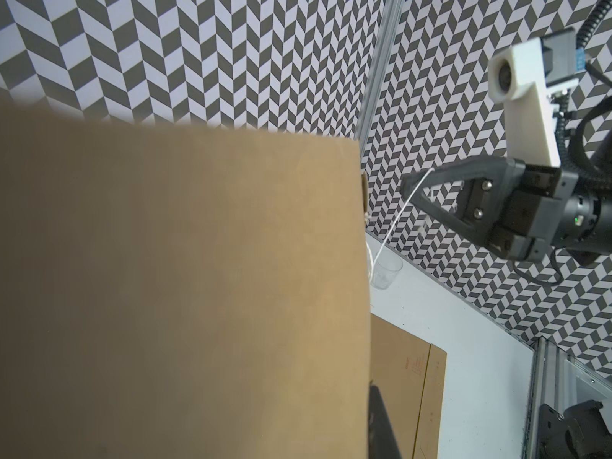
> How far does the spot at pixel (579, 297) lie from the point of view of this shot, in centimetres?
50.3
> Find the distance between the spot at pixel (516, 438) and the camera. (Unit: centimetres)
40.7
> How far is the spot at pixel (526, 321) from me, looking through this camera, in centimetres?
60.2
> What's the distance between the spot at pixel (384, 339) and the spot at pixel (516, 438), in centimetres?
30.0
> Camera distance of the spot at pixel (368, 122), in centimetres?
74.5
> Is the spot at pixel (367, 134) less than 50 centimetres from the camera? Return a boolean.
False
